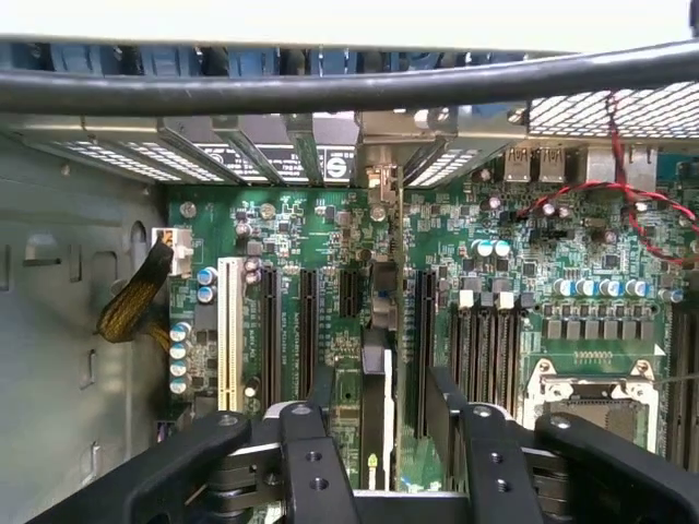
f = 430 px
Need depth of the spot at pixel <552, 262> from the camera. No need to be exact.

around 23 cm

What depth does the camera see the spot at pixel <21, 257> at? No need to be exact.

around 13 cm

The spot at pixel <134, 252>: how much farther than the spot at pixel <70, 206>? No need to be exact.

around 5 cm

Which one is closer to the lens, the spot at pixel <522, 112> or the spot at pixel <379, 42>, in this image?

the spot at pixel <379, 42>

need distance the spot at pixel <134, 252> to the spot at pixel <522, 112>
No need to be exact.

around 18 cm

